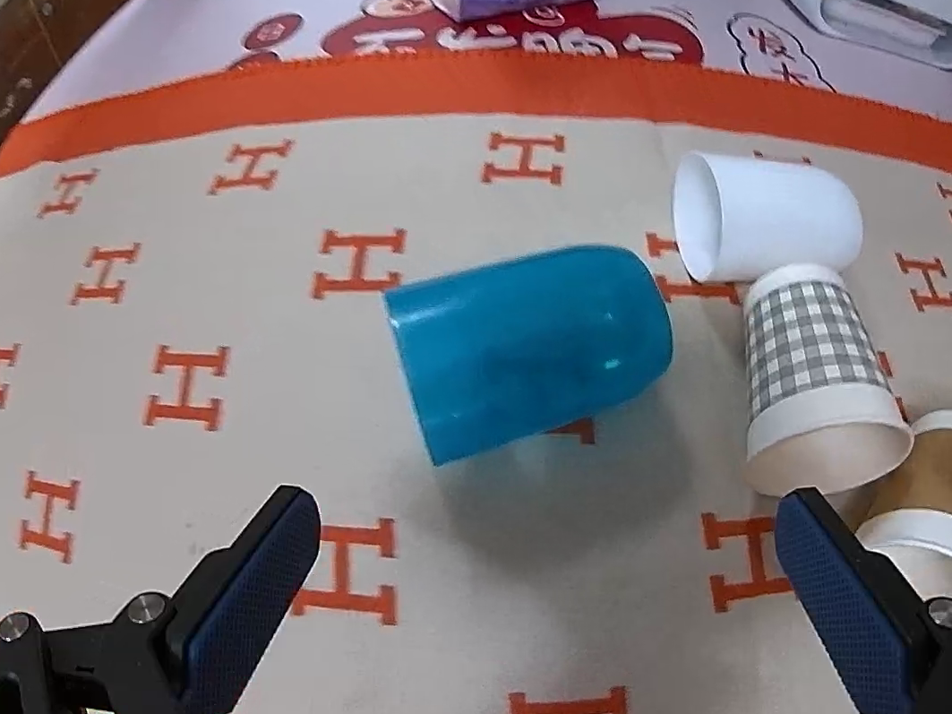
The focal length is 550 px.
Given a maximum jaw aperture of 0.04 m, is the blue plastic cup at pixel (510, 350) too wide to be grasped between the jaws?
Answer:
yes
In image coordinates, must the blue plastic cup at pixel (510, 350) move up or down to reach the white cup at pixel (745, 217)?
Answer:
up
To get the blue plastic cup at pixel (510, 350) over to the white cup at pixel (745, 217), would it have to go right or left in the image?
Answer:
right
